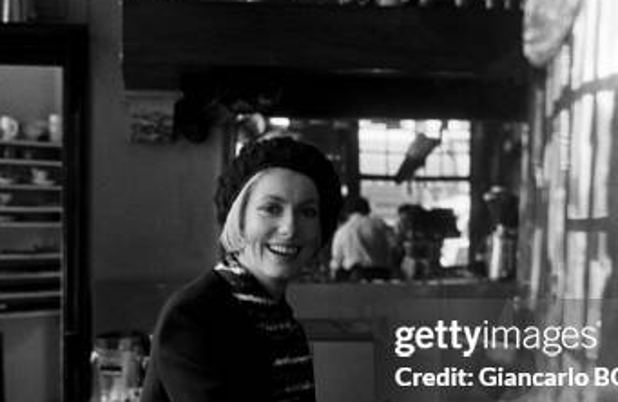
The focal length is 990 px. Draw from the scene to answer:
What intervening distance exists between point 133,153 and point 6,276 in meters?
1.79

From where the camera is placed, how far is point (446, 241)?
11.0 ft

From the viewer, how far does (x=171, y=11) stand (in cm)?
245

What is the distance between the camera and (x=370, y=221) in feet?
10.7

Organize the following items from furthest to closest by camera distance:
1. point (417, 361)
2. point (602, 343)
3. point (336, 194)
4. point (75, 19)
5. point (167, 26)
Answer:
point (75, 19), point (167, 26), point (336, 194), point (417, 361), point (602, 343)

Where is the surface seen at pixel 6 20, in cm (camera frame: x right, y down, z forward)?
(-97, -58, 316)

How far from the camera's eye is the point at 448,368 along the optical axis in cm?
65

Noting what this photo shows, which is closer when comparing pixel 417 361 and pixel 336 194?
pixel 417 361

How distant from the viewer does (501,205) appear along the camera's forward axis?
3.32 metres

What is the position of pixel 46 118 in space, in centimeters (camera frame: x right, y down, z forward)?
(-134, -42, 501)

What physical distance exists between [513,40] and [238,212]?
5.05 feet

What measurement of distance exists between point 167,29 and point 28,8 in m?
0.95

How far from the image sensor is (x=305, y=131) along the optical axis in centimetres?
335

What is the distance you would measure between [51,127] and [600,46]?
4.78 metres

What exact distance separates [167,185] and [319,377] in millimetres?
1072

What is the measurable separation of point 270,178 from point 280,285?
0.43ft

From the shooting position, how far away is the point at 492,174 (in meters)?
3.36

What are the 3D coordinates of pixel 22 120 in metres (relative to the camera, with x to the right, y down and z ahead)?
(-1.45, -0.41, 4.97)

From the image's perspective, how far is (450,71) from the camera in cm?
255

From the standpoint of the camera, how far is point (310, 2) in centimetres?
266

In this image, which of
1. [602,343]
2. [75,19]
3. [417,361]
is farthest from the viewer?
[75,19]

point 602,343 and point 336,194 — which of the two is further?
point 336,194

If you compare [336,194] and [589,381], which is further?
[336,194]
